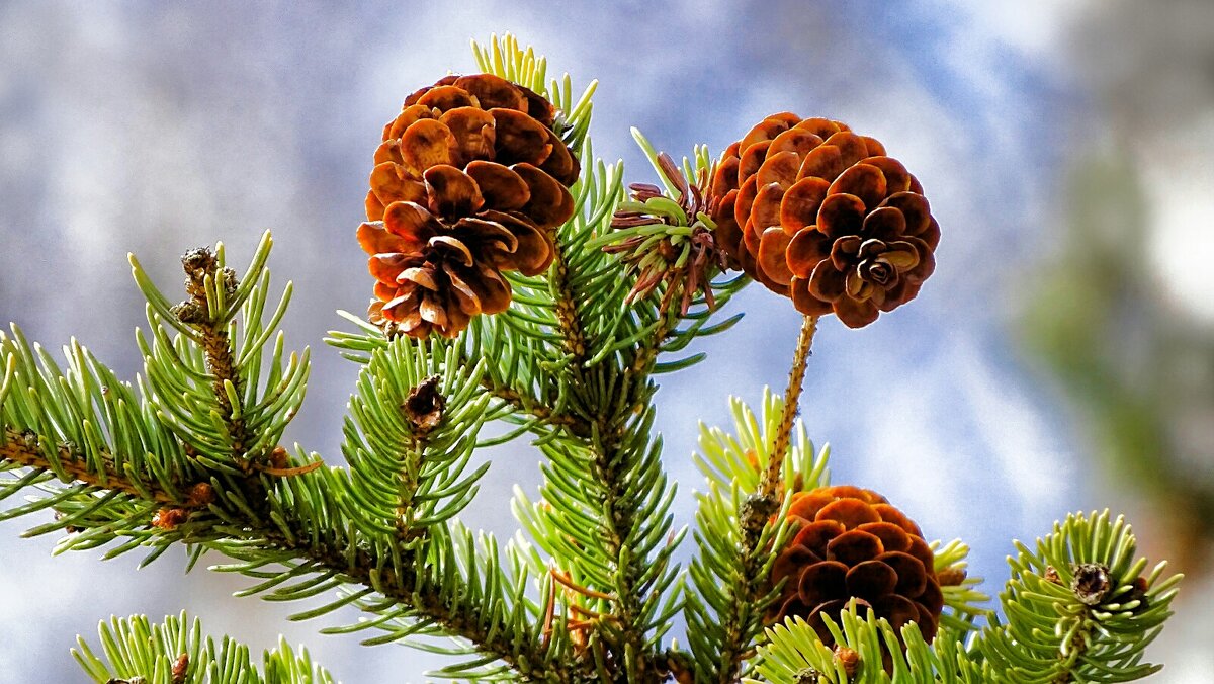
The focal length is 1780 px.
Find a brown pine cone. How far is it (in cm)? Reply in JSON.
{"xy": [462, 200], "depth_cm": 22.4}
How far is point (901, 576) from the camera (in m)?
0.250
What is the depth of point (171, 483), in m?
0.219
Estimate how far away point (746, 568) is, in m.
0.248
